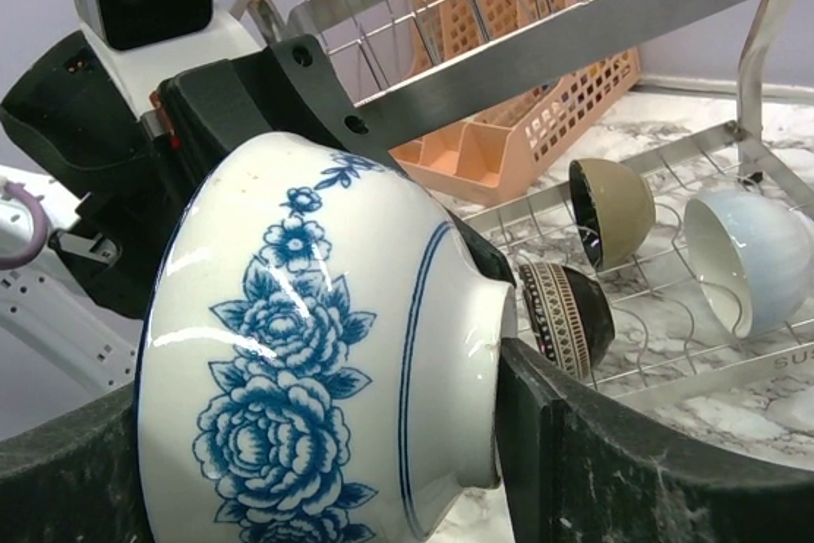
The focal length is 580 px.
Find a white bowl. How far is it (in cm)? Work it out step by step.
Location: (327, 325)
Opposite edges: (141, 359), (493, 400)
Span in pixels = √((493 − 141)² + (400 − 359)²) = 354 px
True span ≈ 6.5 cm
Depth = focal length × true span / span in pixels = 580 × 6.5 / 354 = 10.6 cm
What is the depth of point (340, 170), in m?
0.122
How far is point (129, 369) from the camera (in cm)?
55.2
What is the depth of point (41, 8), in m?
0.644
